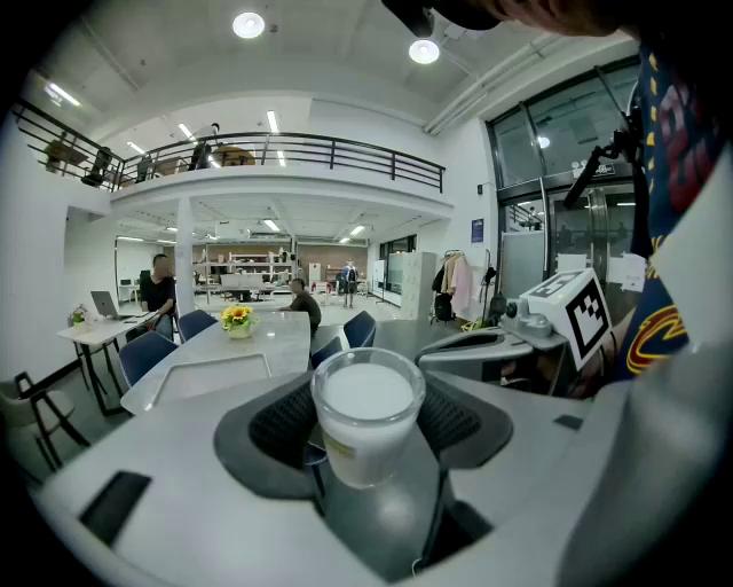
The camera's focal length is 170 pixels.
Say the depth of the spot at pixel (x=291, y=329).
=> The estimated depth of the spot at pixel (x=291, y=329) from the camera is 0.996 metres.
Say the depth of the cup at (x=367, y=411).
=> The estimated depth of the cup at (x=367, y=411) from the camera is 0.079 metres.
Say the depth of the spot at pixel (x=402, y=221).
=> The estimated depth of the spot at pixel (x=402, y=221) from the camera is 4.928 metres.
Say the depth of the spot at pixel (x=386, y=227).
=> The estimated depth of the spot at pixel (x=386, y=227) from the camera is 5.476 metres.
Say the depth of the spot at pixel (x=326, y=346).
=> The estimated depth of the spot at pixel (x=326, y=346) from the camera is 0.785 metres.
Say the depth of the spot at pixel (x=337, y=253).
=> The estimated depth of the spot at pixel (x=337, y=253) from the camera is 6.025 metres.
